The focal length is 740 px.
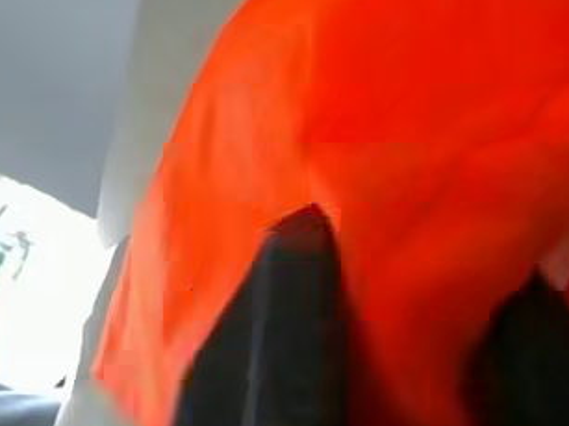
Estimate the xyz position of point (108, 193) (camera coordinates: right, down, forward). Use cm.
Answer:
(-10.7, -1.2, 45.1)

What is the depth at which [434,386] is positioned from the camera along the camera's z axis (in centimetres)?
6.6

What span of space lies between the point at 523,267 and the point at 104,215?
1.287 ft

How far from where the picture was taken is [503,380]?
6.3 centimetres

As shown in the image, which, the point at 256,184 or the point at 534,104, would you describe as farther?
the point at 256,184

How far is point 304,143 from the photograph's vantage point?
0.098m

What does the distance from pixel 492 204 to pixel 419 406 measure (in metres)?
0.020

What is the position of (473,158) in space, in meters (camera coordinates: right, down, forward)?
(0.019, -0.006, 0.073)

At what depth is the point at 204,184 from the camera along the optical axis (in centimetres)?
14.6

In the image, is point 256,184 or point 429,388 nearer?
point 429,388

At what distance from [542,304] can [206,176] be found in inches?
3.49

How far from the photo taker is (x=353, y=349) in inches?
2.70

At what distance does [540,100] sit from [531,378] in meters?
0.032

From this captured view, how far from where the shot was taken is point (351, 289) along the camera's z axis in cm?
7.1

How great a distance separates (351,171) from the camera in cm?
8.1

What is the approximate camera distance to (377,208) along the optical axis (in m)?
0.074

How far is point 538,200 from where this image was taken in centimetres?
6.9

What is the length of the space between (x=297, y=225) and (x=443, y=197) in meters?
0.017

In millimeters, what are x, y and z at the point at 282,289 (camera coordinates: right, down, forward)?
(0, 7, 69)
